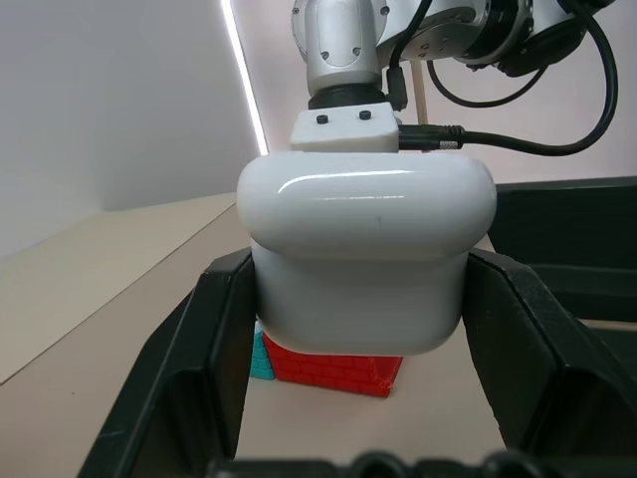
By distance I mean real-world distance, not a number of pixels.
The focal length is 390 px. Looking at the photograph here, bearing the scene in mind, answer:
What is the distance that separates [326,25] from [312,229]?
0.619ft

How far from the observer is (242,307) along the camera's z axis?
8.0 cm

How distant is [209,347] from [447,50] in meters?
0.275

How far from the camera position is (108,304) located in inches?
14.47

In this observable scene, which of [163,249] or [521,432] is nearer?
[521,432]

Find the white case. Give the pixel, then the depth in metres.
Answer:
[366,258], 0.079 metres

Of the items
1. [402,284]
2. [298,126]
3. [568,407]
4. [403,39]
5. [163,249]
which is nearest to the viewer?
[568,407]

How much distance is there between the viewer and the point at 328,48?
0.716ft

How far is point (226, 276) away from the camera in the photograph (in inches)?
3.09

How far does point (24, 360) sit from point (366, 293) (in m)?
0.331

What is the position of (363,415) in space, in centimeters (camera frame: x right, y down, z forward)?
(2.1, 8.1, 18.1)

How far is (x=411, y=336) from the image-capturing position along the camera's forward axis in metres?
0.089

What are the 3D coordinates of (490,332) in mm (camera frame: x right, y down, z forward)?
(34, 18, 77)

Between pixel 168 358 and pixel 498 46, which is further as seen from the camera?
pixel 498 46

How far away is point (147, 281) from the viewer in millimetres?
402

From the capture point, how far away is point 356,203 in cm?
7.2

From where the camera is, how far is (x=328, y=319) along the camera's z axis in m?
0.089

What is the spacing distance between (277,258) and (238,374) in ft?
0.083
